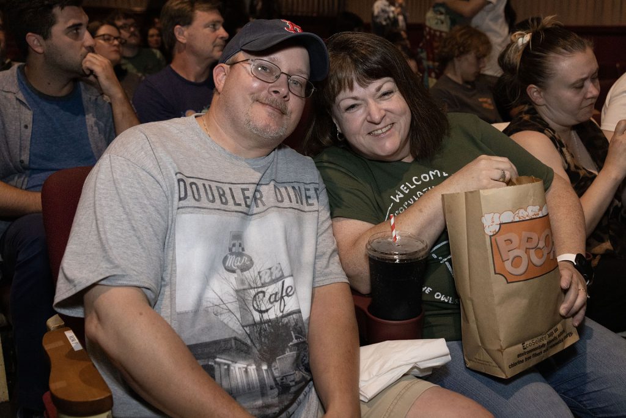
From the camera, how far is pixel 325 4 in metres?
9.01

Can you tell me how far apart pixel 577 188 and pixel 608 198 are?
149 millimetres

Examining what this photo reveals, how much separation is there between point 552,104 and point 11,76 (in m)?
2.16

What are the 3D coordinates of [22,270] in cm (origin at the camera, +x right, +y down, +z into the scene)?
(-98, 21, 196)

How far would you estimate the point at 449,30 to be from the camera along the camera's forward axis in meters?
4.45

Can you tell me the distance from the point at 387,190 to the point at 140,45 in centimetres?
493

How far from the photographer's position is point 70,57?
247 centimetres

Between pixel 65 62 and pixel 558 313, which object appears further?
pixel 65 62

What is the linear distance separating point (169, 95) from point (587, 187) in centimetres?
232

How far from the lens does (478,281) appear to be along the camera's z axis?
4.38 ft

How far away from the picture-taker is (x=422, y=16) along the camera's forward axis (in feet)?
29.8

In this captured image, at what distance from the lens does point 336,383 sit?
1312 millimetres

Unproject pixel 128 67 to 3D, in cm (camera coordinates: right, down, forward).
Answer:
(-160, -122, 504)

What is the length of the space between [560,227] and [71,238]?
1.37 meters

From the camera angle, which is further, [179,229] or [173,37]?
[173,37]

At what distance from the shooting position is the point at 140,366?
1126 millimetres

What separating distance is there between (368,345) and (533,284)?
0.42m

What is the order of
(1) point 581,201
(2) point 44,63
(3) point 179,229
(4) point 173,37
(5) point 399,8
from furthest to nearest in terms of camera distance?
(5) point 399,8, (4) point 173,37, (2) point 44,63, (1) point 581,201, (3) point 179,229

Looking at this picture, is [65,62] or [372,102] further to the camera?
[65,62]

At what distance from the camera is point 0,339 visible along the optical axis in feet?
7.00

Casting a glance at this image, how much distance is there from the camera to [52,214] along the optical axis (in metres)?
1.41

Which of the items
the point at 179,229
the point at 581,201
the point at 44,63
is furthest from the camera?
the point at 44,63

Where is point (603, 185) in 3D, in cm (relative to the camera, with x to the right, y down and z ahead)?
(97, -8, 195)
